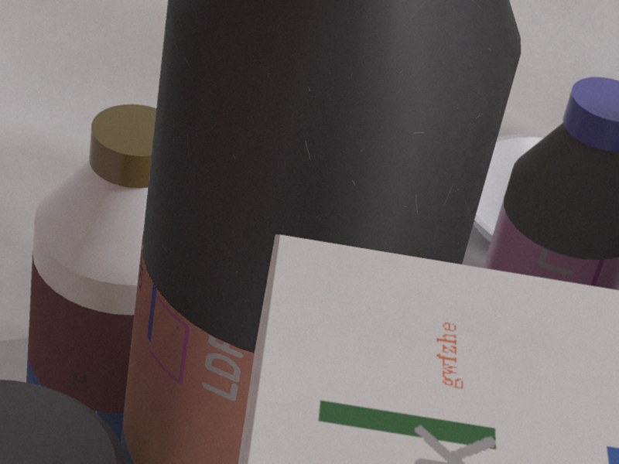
Estimate the distance from the camera to the point at <570, 309>. A rough figure will do. -> around 24 cm
Would you say the point at <21, 376> or the point at <579, 40> is farther from the camera? -> the point at <579, 40>
Depth estimate for the point at <438, 144>, please. A rough figure will do. -> around 34 cm
How far is the point at <66, 110> to the point at <47, 235>? A rough figure will do. -> around 24 cm
closest to cam between the point at <66, 110> and the point at <151, 315>? -> the point at <151, 315>
